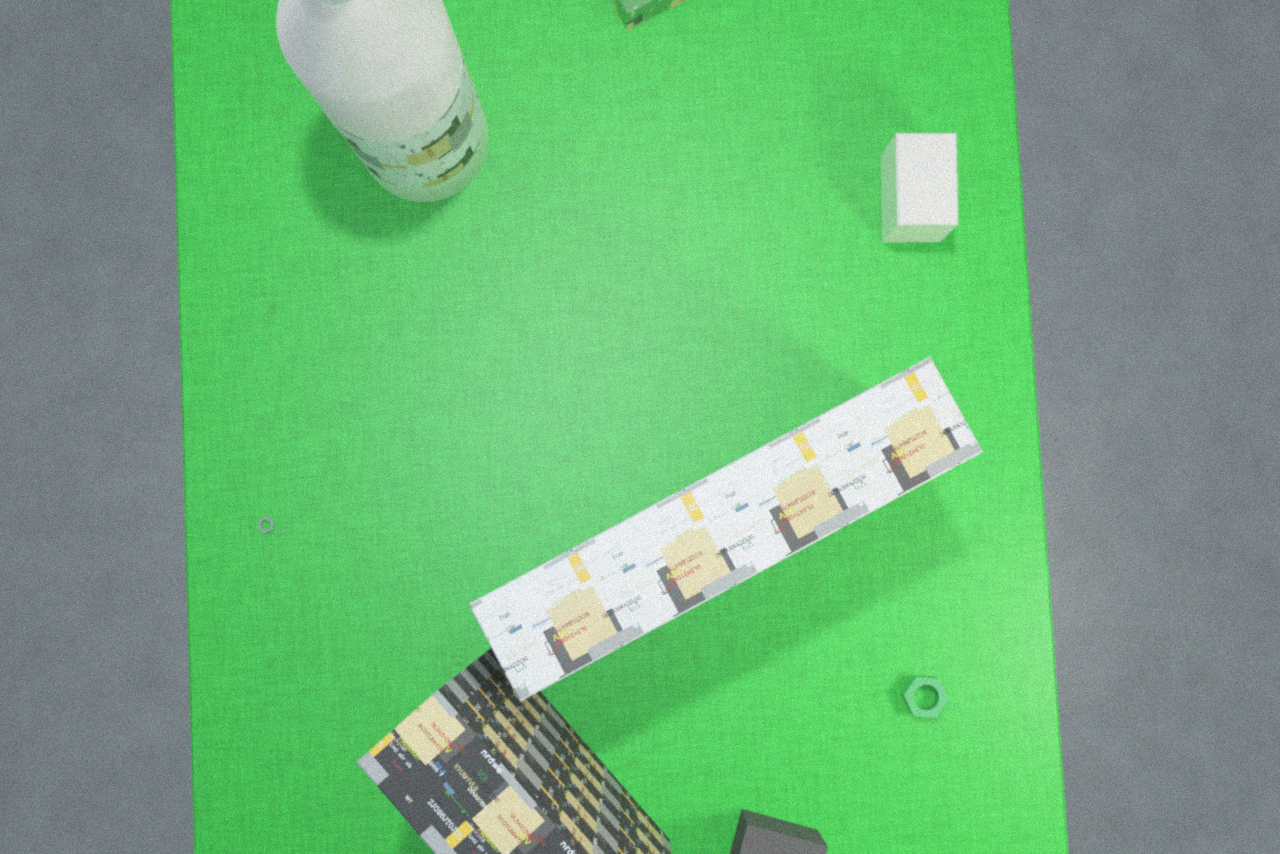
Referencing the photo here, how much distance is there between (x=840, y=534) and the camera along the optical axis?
0.979 metres

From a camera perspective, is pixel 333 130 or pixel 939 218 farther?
pixel 333 130

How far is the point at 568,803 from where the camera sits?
748 millimetres

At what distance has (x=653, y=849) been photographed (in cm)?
87.2

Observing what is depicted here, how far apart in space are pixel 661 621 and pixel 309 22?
355 millimetres

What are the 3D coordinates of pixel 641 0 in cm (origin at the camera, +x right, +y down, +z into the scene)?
(0.1, -28.3, 96.8)

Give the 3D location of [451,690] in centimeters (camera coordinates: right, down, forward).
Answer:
(-9.2, 12.8, 70.9)

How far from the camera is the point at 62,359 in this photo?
72.68 inches

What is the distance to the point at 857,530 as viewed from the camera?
97.9cm

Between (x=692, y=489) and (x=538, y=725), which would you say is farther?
(x=538, y=725)

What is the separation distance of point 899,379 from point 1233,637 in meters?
1.234

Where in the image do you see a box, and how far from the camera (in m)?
[724, 528], 0.780 m

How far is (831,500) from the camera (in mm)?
781

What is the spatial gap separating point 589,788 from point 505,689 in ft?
0.245

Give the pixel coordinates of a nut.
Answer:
[936, 703]

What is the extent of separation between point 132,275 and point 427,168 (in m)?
1.073

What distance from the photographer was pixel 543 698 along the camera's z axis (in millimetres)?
957

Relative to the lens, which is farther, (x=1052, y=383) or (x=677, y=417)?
(x=1052, y=383)

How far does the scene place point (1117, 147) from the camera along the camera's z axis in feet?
6.125
